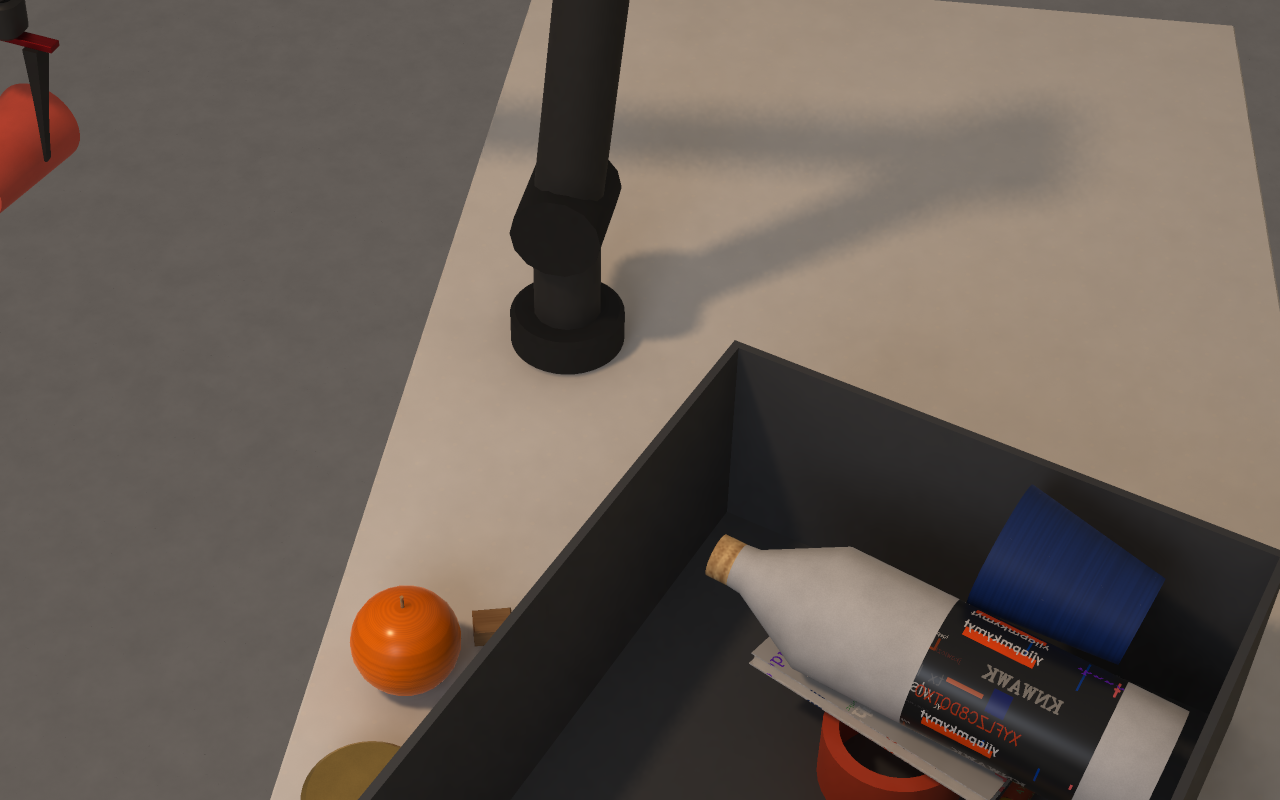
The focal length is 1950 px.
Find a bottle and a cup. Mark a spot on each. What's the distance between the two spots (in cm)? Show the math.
Bottle: pixel (955, 672), depth ≈ 119.6 cm
Cup: pixel (1065, 580), depth ≈ 120.9 cm
Gap across the image ≈ 8.9 cm
Depth gap = 120.9 - 119.6 = 1.3 cm
Distance = √(gap across the image² + depth gap²) = √(8.9² + 1.3²) = 9.0 cm
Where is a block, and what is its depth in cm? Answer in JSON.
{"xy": [487, 623], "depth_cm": 138.4}
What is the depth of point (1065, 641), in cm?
123.1
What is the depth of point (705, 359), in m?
1.616
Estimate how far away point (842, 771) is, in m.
1.258
